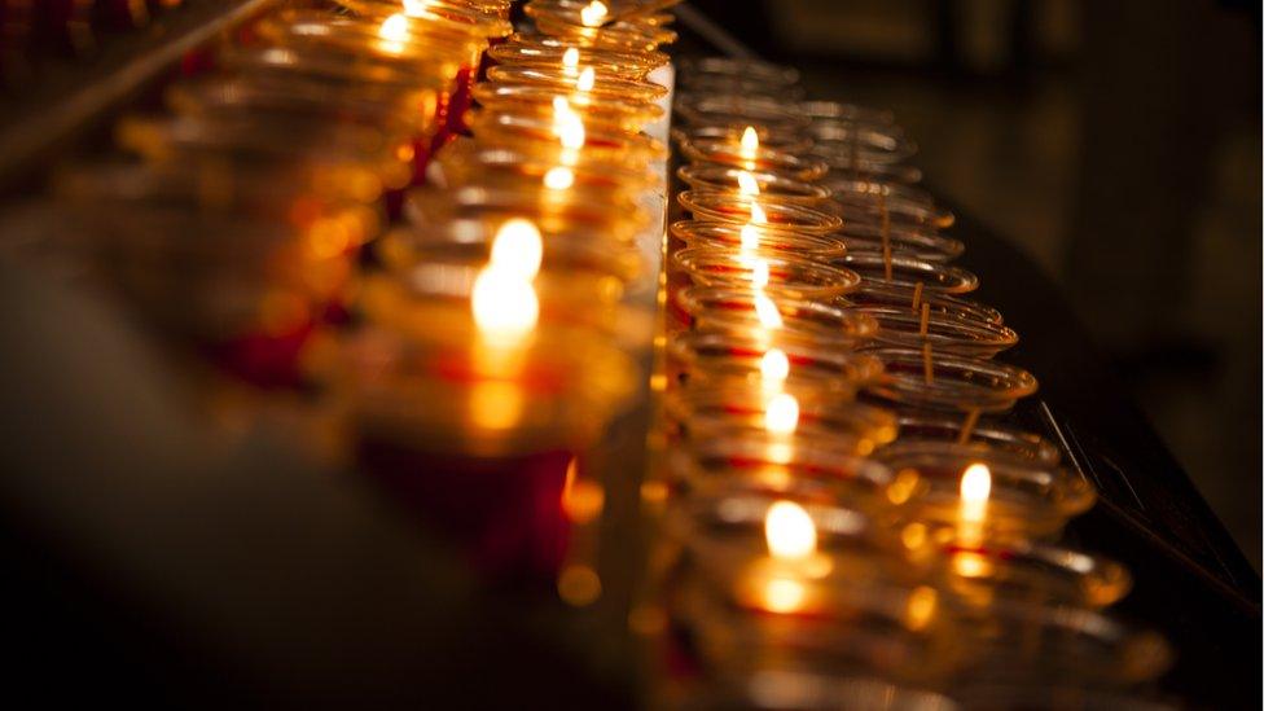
Question: Please, the length of the glass candle holder at (523, 206) (centimeters)? Digits only.
Answer: 6.3

Question: Checking: how far is the candle flame at (509, 285) from my camera right now (centimeters)? Digits only.
Answer: 69.1

Question: Give me a length estimate for the candle flame at (509, 285). Answer in centimeters. Digits only.
Answer: 2.8

